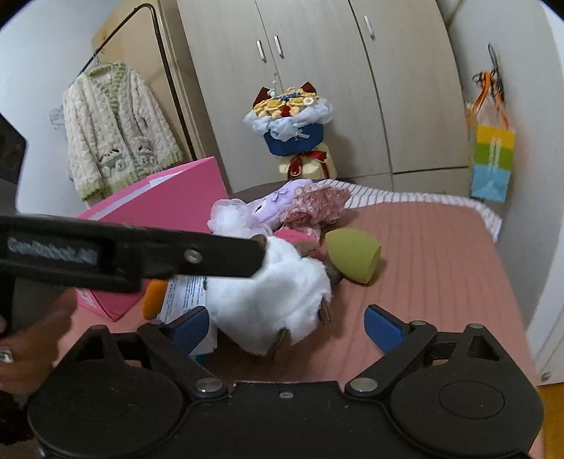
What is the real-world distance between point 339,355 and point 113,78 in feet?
4.610

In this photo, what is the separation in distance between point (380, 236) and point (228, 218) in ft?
0.555

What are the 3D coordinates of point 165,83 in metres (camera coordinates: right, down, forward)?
(-0.618, -0.856, 1.054)

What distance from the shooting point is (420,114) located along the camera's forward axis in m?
0.797

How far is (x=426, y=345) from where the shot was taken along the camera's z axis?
71 mm

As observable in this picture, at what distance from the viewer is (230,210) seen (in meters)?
0.293

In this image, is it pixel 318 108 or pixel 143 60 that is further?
pixel 143 60

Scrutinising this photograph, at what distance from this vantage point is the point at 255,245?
9.9 cm

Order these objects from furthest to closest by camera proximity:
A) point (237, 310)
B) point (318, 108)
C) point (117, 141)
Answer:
point (117, 141), point (318, 108), point (237, 310)

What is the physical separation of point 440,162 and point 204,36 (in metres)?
1.115

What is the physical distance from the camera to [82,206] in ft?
4.252

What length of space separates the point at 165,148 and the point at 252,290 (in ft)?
4.020

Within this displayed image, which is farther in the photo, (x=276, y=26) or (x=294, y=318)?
(x=276, y=26)

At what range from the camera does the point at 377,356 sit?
15.3 centimetres

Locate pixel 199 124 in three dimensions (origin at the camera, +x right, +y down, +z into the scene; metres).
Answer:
(-0.440, -0.636, 1.188)

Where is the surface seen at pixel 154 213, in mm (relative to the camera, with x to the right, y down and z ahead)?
(-169, -46, 308)

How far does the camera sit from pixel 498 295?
0.529ft

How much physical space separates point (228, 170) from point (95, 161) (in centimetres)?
61.5

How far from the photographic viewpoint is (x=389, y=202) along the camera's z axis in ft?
1.160

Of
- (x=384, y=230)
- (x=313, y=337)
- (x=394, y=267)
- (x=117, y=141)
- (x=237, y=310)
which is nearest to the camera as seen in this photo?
(x=237, y=310)

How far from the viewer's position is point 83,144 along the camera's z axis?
787mm

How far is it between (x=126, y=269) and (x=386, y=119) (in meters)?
1.015

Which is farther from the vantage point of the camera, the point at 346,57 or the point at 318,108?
the point at 346,57
